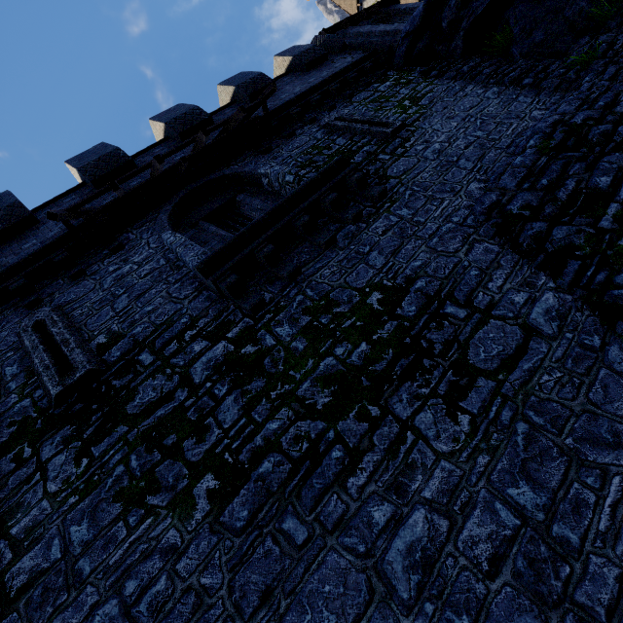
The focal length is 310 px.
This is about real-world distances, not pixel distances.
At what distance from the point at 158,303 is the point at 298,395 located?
351 centimetres

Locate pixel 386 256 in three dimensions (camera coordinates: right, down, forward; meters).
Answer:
(1.35, -0.99, 5.58)

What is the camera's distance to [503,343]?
4148mm

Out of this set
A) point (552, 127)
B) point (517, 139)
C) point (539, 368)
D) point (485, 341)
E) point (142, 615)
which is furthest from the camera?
point (517, 139)

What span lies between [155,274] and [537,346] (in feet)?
22.3

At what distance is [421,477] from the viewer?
11.1 ft

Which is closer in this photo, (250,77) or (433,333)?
(433,333)

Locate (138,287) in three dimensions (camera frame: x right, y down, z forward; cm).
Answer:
(-354, -49, 638)

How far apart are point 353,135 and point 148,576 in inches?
394

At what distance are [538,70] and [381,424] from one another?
10952 mm

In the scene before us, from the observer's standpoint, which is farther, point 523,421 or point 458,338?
point 458,338

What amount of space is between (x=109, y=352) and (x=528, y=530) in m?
6.21

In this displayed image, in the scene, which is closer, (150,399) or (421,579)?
(421,579)

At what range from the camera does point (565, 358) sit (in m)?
3.87

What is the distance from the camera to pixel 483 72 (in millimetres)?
9469

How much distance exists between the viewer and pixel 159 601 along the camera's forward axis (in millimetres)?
3139

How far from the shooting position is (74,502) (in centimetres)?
391

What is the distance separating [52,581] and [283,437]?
2900 millimetres

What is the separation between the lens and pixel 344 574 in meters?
3.00

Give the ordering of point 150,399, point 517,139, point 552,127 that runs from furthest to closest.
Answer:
point 517,139 → point 552,127 → point 150,399

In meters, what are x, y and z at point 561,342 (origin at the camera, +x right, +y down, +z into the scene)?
(3.21, 0.39, 4.01)

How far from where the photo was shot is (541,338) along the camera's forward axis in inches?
161

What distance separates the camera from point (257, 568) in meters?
3.16
